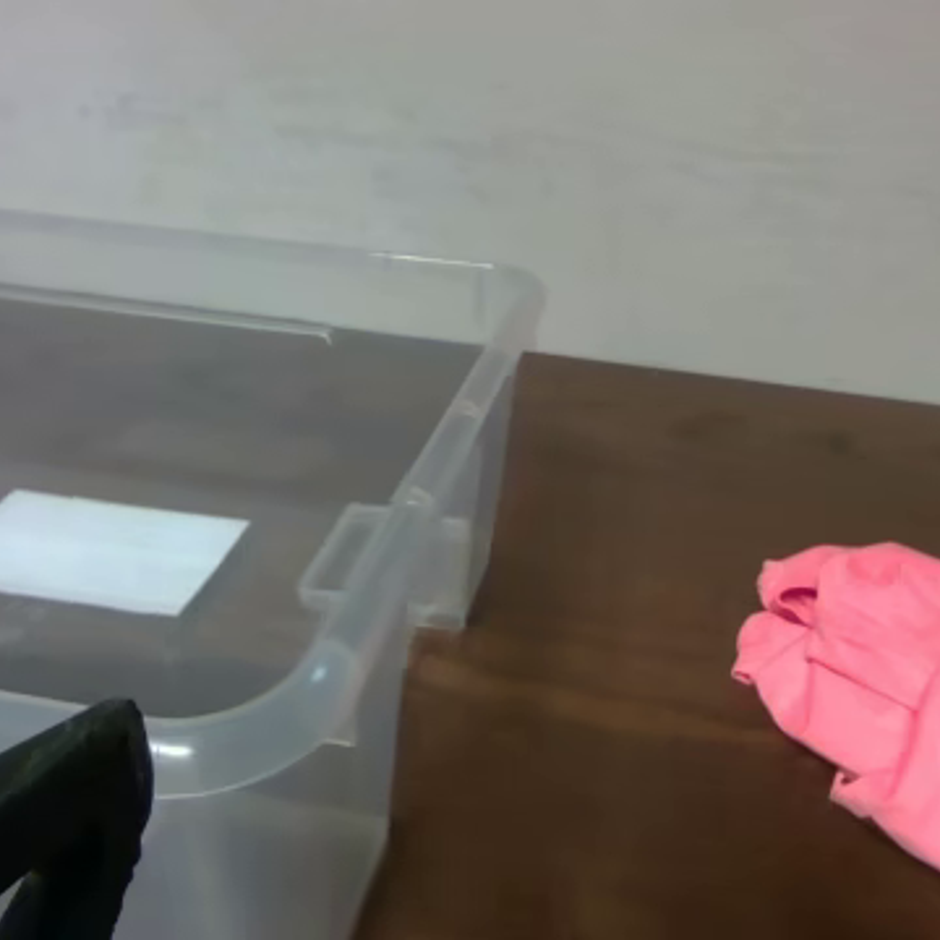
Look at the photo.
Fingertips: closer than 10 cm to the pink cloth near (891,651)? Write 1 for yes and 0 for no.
0
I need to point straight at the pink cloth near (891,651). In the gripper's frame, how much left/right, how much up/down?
right 11.4 cm, down 11.3 cm
